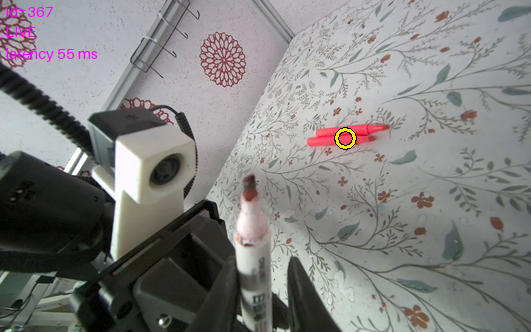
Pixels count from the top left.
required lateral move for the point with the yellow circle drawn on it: right
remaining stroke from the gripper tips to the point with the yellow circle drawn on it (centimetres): 20.1
